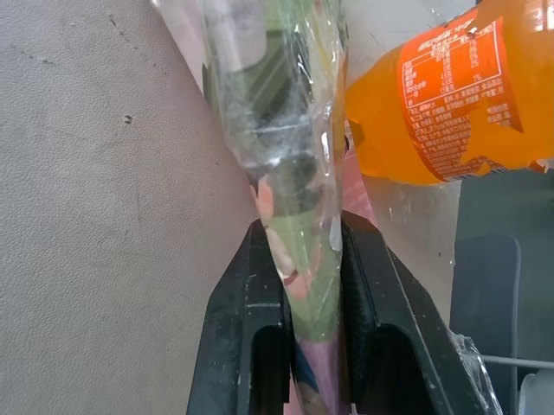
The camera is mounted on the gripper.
what depth is the point at (546, 113) at
Answer in a sentence.
That's 9.4cm.
The point at (54, 44) or the point at (222, 348): which one is nearer the camera? Tell me briefly.
Closer: the point at (222, 348)
Distance between the point at (29, 112) and the point at (512, 17) please
Tell me briefly.
About 12.8cm, straight-line.
Compute the depth of the point at (173, 184) in camera coordinates. Answer in a sentence.
I'd say 9.7cm.
How far into the scene is the point at (29, 112), counting from the camera? Answer in a sentence.
That's 7.8cm.
Tell me the distance between the camera and the point at (177, 333). Tell me briefly.
Maybe 9.2cm.
